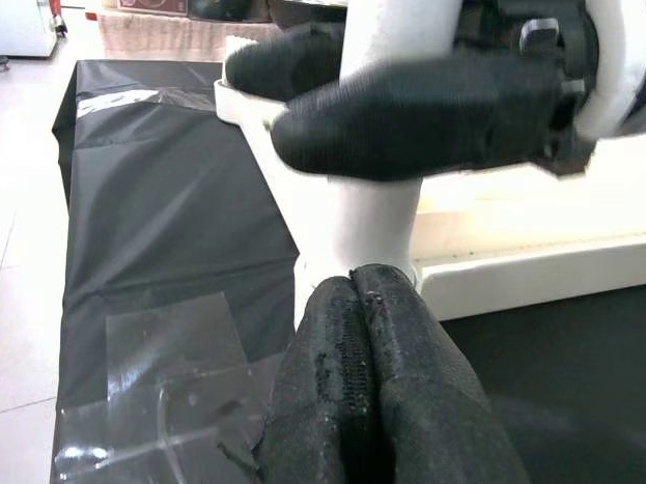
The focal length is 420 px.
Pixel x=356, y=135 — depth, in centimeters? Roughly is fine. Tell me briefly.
8 centimeters from the camera.
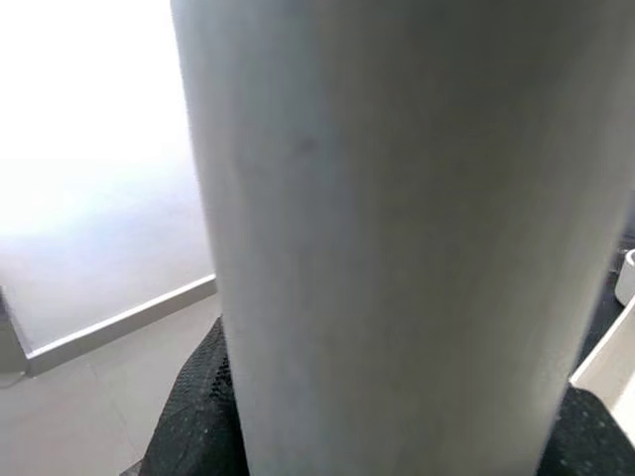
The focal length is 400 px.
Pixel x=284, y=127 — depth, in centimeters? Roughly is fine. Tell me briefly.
5 centimeters from the camera.
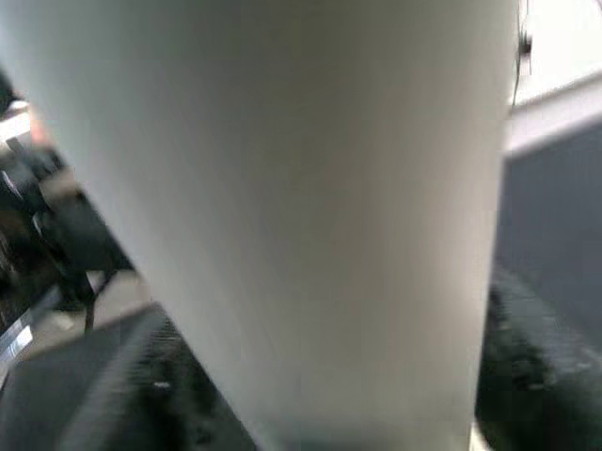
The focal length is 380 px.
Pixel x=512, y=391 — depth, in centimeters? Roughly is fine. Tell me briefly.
6 centimeters from the camera.
